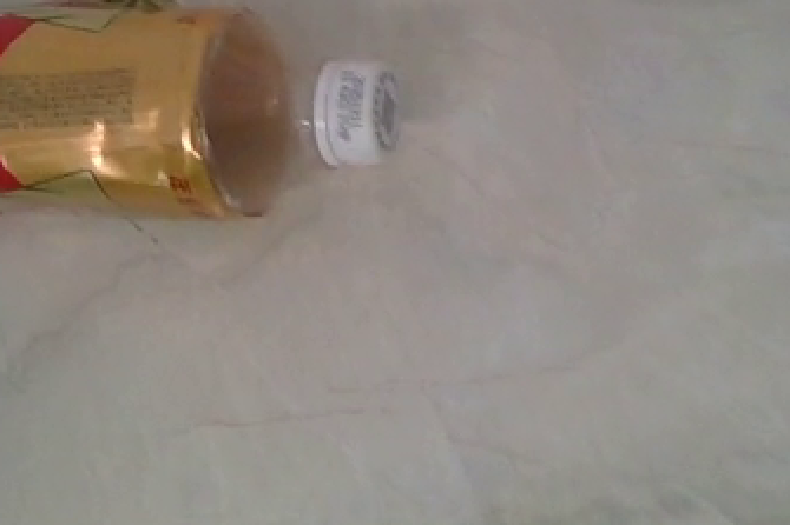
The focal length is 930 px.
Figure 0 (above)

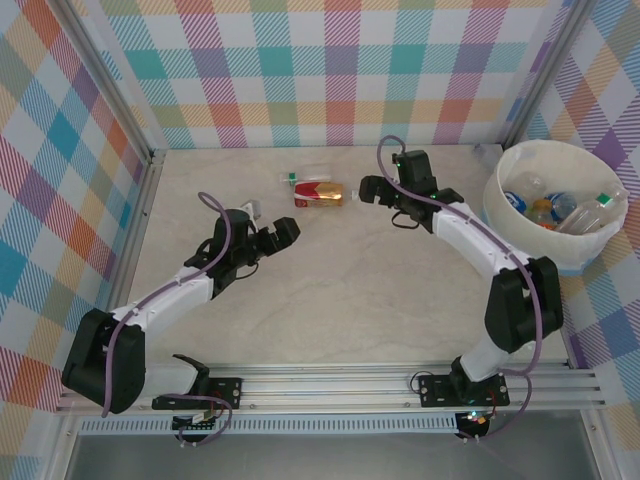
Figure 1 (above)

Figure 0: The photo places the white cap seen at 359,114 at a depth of twenty-six centimetres.
